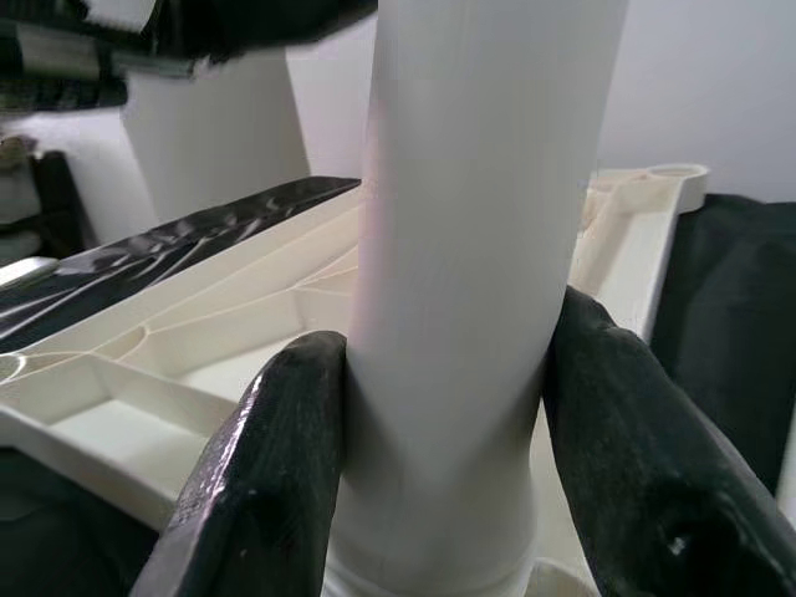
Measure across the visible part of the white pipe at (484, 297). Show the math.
Actual size ~ 3.2 cm
Edges: (358, 286), (560, 305)
Apparent size = sqrt((560 - 358)**2 + (305 - 286)**2) = 203 px
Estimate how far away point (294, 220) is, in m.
0.480
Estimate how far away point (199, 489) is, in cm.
6.0
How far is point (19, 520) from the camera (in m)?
0.223
